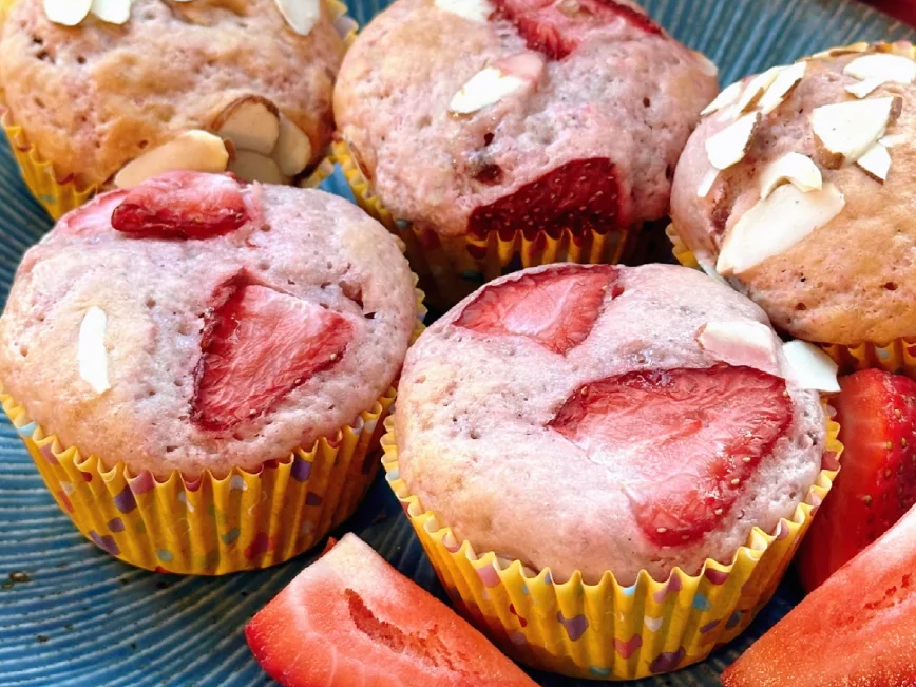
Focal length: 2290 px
I'd like to know the distance between the spot at <237, 65> and the sliced strawberry seen at <895, 621>. [mm] Roughly is fine.
Answer:
168 mm
How big is the depth gap between the spot at <237, 65> and the paper cupcake liner seen at <609, 605> in mm? Roughly is fine.
Answer:
89 mm
Estimate the camera's range to the fresh strawberry wedge seen at <402, 662>. [mm] Roughly is fine.
Answer:
341 mm
How far is the fresh strawberry wedge seen at <402, 662> to the sliced almond seen at <776, 226> in mm? Roughly is fine.
Answer:
98 mm
Please tell me the depth of the muffin seen at <610, 461> as seen from the camera. [mm] Roughly is fine.
Answer:
348 mm
How far from the camera would you say the spot at <281, 332> is in mm? Roughly is fine.
Answer:
376 mm
